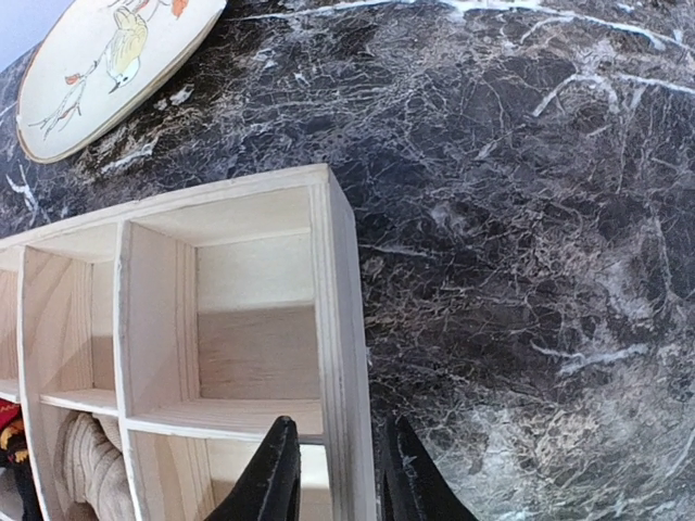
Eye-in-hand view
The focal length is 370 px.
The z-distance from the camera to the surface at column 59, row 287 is 15.3 centimetres.
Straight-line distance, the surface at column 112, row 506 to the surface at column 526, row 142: 24.7 centimetres.
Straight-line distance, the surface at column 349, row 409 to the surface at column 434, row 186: 10.2 centimetres.
